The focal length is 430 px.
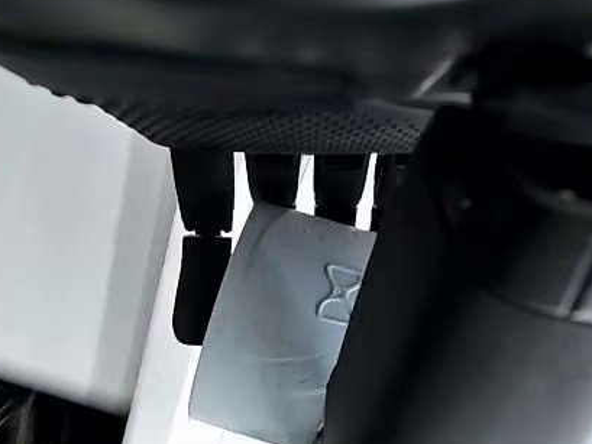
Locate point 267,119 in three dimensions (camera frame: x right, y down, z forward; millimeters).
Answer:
(-5, -17, 78)

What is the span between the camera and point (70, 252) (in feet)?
1.14

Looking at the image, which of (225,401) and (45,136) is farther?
(45,136)

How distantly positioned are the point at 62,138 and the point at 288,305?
301mm

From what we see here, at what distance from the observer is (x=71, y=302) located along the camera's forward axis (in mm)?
353

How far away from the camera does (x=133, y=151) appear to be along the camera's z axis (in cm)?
33.0

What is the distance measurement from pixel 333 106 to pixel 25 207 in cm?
36.0

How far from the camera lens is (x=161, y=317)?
0.31 metres

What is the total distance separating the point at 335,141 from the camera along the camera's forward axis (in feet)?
0.28

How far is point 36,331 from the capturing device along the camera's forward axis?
361mm

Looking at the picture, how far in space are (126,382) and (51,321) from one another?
0.264 ft

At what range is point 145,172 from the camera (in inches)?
13.04

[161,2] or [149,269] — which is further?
[149,269]

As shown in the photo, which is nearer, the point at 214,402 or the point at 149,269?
the point at 214,402

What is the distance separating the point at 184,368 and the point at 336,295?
250mm

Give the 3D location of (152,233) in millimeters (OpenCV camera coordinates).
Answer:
(-110, 10, 336)

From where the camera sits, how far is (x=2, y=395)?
1.245ft

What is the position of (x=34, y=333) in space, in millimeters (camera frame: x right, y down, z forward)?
(-223, 95, 362)

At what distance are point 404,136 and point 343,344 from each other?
0.132ft

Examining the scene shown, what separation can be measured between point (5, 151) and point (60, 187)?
4.8 centimetres

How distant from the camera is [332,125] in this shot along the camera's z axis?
7.7 centimetres

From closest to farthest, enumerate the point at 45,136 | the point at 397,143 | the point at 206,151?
the point at 397,143
the point at 206,151
the point at 45,136

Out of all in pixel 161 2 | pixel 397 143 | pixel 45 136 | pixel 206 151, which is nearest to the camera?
pixel 161 2
